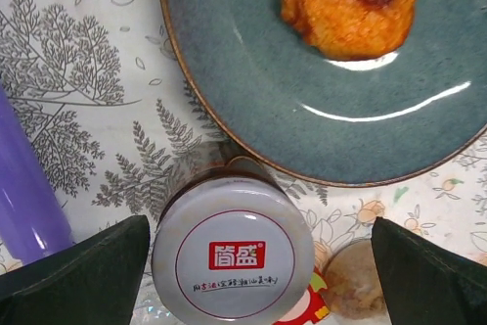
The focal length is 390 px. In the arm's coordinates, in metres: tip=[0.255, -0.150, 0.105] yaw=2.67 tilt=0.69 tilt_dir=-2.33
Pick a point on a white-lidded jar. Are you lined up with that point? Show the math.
White-lidded jar: at (233, 257)
Spot straight below the gripper: (260, 228)
Error right in the image ~ -0.012 m
Error up in the image ~ -0.006 m
Image right, in the arm's axes = (cos(yaw), sin(yaw)) = (cos(2.67), sin(2.67)) = (-0.891, 0.454)
Image up, in the arm's axes = (-sin(yaw), cos(yaw)) = (-0.454, -0.891)
Move = error right * image right + error up * image up = -0.012 * (-0.891, 0.454) + (-0.006) * (-0.454, -0.891) = (0.013, 0.000) m
Goal = tip + move = (0.255, -0.150) + (0.013, 0.000) = (0.268, -0.150) m
Length of the move = sqrt(0.013**2 + 0.000**2) = 0.013 m
Lined up (within 0.02 m)? 0.013 < 0.02, so yes
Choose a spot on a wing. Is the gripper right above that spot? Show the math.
Wing: at (350, 11)
Spot straight below the gripper: (260, 228)
Error right in the image ~ 0.056 m
Error up in the image ~ 0.091 m
Image right, in the arm's axes = (cos(yaw), sin(yaw)) = (cos(2.67), sin(2.67)) = (-0.891, 0.454)
Image up, in the arm's axes = (-sin(yaw), cos(yaw)) = (-0.454, -0.891)
Move = error right * image right + error up * image up = 0.056 * (-0.891, 0.454) + 0.091 * (-0.454, -0.891) = (-0.091, -0.056) m
Goal = tip + move = (0.255, -0.150) + (-0.091, -0.056) = (0.164, -0.206) m
Length of the move = sqrt((-0.091)**2 + (-0.056)**2) = 0.107 m
Lined up (within 0.02 m)? 0.107 >= 0.02, so no
